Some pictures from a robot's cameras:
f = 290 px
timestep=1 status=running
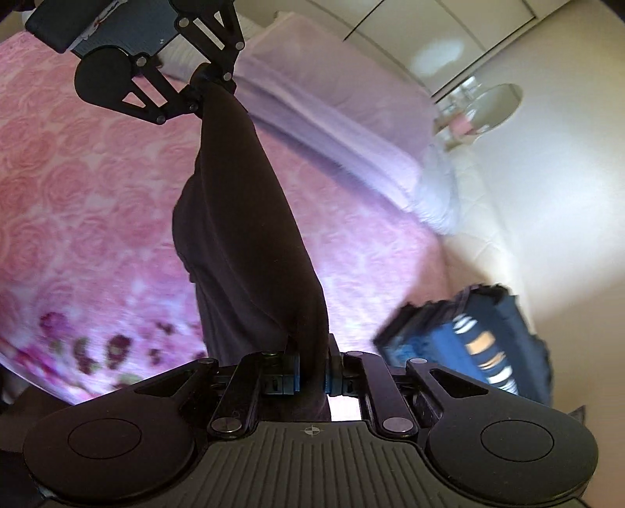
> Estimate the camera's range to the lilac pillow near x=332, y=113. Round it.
I'd estimate 0.81 m.
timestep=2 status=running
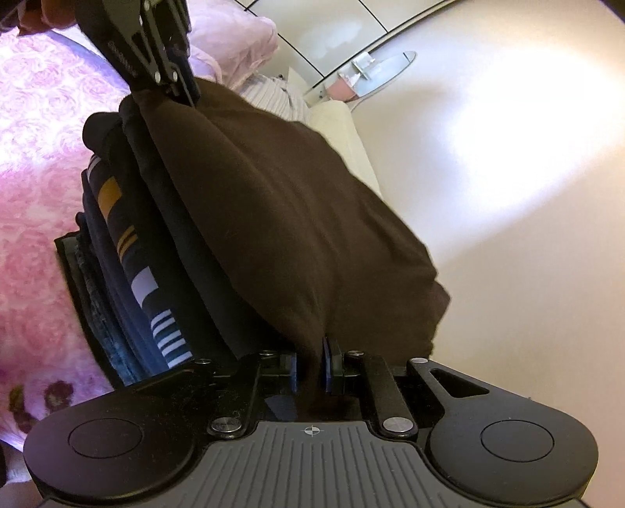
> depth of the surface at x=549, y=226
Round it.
0.49 m or so.
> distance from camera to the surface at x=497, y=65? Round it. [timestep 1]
It's roughly 1.49 m from the lens.
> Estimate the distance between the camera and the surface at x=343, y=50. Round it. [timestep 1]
About 0.83 m from the camera.
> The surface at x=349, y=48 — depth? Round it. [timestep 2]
The surface at x=349, y=48 sits about 1.81 m away.
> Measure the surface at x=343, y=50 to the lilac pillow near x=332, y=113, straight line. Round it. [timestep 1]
Around 0.31 m, point to point.
